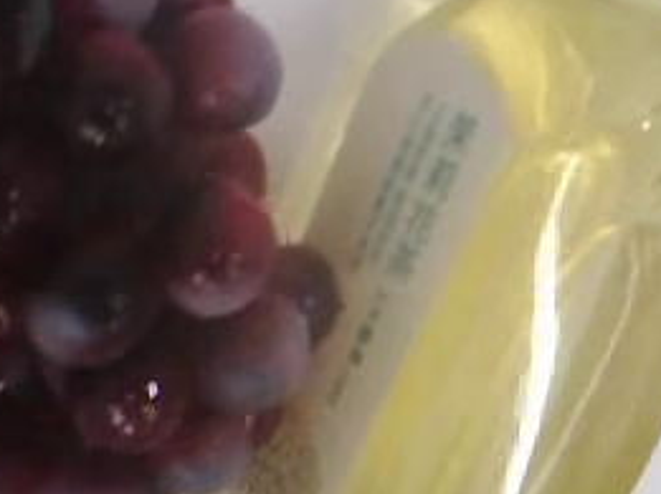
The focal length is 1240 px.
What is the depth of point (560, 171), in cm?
18.8
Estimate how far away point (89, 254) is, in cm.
16.6
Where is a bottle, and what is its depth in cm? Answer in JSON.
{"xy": [545, 214], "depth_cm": 18.9}
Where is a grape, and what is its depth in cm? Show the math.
Position in the image: (259, 353)
Edges: (198, 376), (309, 339)
Size in the image = √((309 − 198)² + (376 − 339)²) = 117 px
Actual size ≈ 1.8 cm
Distance from the camera = focal length × actual size / size in the image = 1240 × 1.8 / 117 = 19.1 cm
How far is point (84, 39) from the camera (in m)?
0.167
